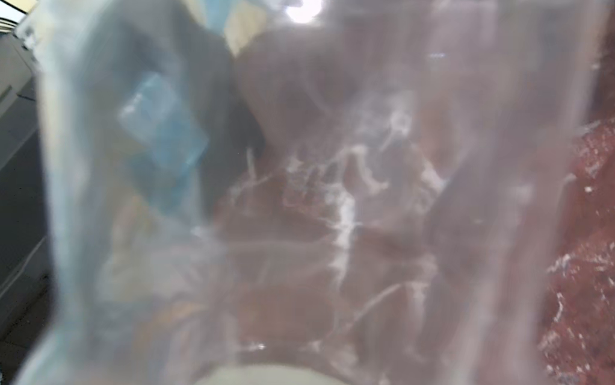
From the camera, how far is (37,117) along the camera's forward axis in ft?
0.887

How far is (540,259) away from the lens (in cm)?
26.4

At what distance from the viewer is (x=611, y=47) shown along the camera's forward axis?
1.048 ft

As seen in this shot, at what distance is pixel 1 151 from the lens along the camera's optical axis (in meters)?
0.265

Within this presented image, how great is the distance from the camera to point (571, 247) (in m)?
0.255

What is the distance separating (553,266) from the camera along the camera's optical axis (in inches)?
9.96

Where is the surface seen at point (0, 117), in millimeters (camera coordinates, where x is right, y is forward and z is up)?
(-218, 272, 50)

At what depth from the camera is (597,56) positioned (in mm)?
322

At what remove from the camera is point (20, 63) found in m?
0.309

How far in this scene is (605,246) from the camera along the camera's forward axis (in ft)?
0.814
